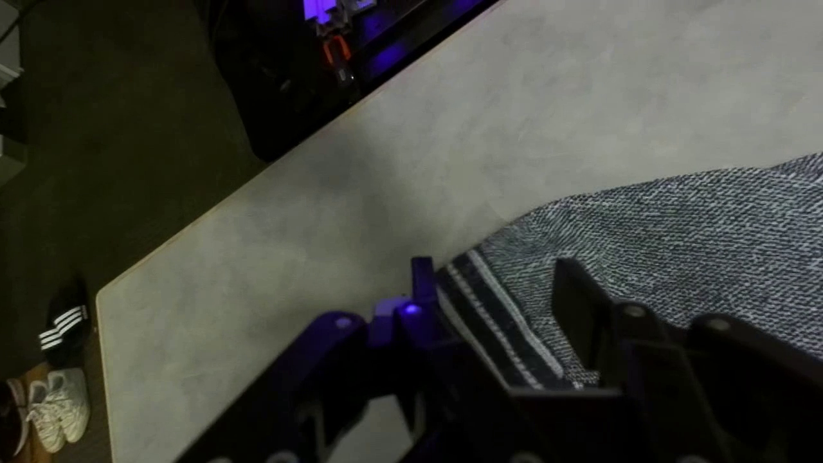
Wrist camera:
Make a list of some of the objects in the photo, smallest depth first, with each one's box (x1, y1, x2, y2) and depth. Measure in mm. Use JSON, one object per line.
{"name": "gray striped towel", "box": [438, 153, 823, 388], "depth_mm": 338}
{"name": "white sneaker", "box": [48, 368, 90, 443], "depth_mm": 1697}
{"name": "white sneaker", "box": [26, 381, 66, 453], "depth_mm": 1738}

